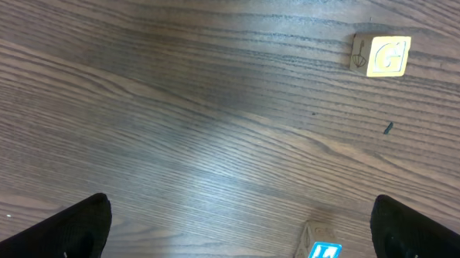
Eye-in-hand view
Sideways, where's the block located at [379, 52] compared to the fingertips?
108 millimeters right
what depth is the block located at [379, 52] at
approximately 188 millimeters
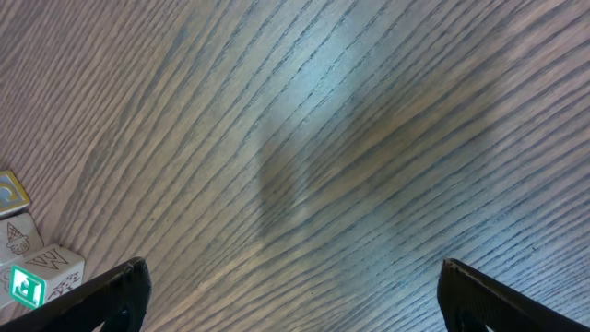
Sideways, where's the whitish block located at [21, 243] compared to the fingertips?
206 millimeters left
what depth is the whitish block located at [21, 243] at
approximately 225 millimeters
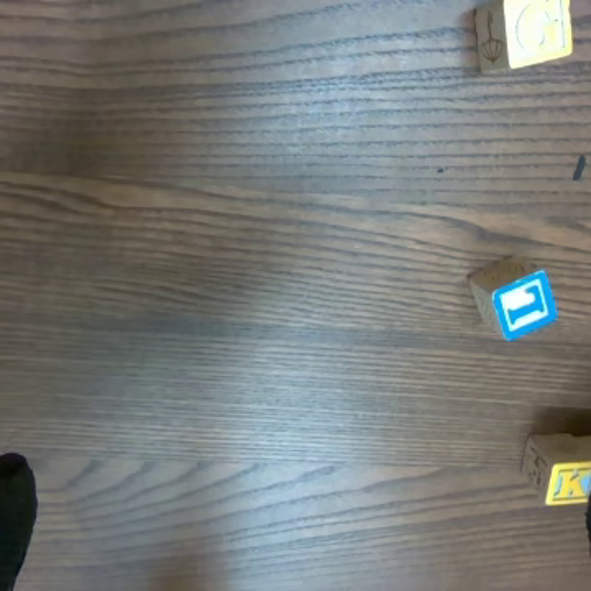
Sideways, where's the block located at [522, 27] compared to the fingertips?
96 millimeters right
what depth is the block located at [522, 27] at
approximately 232 millimeters
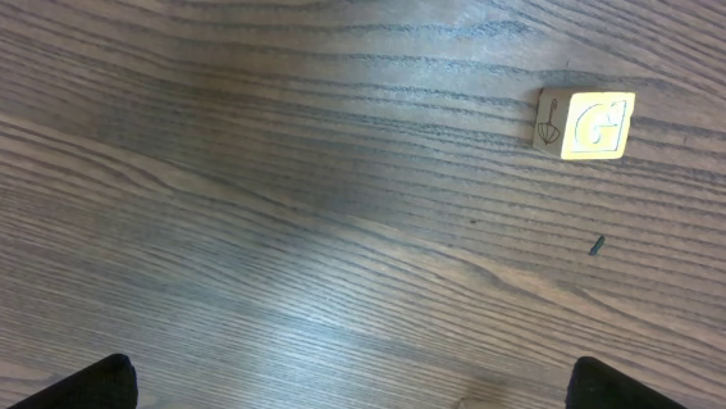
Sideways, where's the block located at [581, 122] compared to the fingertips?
108 millimeters right
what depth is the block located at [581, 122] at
approximately 188 millimeters
